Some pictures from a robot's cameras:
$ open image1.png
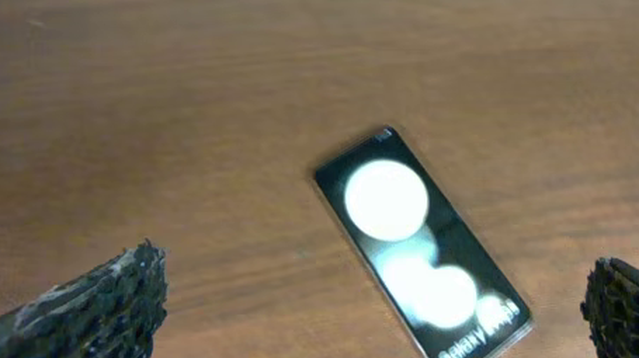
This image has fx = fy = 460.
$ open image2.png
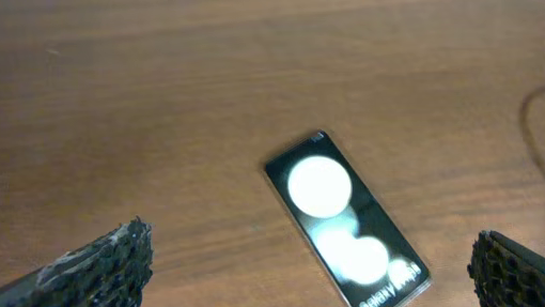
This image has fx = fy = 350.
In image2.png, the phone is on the right.
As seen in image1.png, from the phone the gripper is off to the left.
